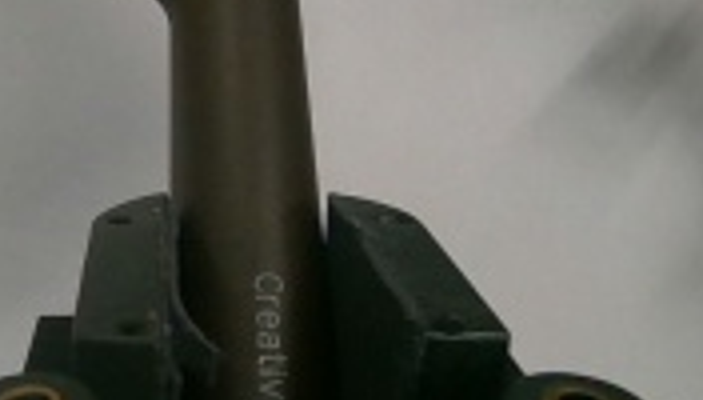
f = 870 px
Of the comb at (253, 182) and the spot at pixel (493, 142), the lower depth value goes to the comb at (253, 182).
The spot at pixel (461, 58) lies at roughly 29.8 cm from the camera.
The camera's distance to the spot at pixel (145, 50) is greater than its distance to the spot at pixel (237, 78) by 11.9 cm.
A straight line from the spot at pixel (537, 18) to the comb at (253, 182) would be 25.9 cm long.
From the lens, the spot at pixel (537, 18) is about 33.6 cm away.
